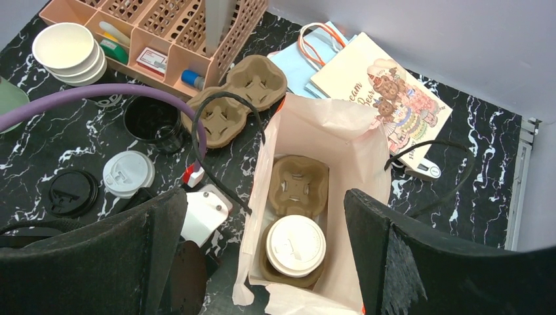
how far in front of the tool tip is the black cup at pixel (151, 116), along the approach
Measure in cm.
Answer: 31.0 centimetres
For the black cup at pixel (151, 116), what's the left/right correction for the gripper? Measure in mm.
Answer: 217 millimetres to the left
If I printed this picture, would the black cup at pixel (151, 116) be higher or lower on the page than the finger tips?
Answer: higher
